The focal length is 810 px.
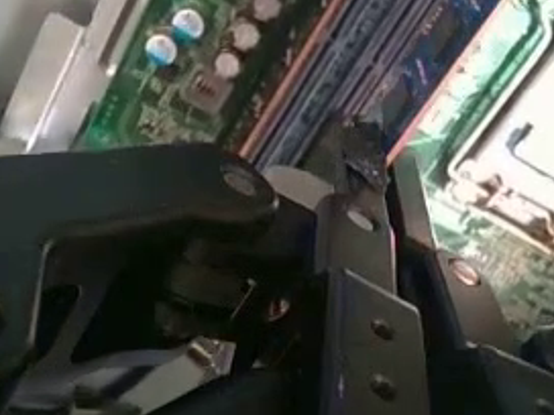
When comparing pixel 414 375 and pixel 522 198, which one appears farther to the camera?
pixel 522 198

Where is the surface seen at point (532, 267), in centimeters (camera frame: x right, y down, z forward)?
(7.9, 1.9, 24.3)

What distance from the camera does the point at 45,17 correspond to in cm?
22.7

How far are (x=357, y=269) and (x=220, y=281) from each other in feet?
0.061

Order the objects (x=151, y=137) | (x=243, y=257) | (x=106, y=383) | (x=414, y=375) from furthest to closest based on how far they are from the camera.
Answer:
(x=106, y=383) → (x=151, y=137) → (x=243, y=257) → (x=414, y=375)

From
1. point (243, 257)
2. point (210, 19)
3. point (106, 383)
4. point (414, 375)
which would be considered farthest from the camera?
point (106, 383)

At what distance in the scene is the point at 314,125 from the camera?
0.215 m

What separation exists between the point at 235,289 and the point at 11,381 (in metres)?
0.045

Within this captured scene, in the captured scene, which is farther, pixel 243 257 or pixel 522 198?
pixel 522 198

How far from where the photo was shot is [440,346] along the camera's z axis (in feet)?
0.354

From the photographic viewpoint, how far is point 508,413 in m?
0.087

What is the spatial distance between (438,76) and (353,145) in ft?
0.080

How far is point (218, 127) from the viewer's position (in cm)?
22.1

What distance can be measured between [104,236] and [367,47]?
0.417 feet

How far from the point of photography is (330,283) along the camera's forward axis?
9.9 cm

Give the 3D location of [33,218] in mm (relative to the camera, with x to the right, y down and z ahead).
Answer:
(-25, 1, 86)

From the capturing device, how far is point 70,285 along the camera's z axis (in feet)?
0.303

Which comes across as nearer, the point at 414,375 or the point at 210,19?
the point at 414,375

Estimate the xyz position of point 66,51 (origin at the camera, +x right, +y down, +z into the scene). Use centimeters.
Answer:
(-5.6, -4.2, 22.0)

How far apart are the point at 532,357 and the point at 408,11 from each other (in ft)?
0.363

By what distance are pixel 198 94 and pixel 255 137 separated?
2.7 cm

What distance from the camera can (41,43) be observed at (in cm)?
21.9

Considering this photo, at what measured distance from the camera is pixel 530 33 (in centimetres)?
20.5
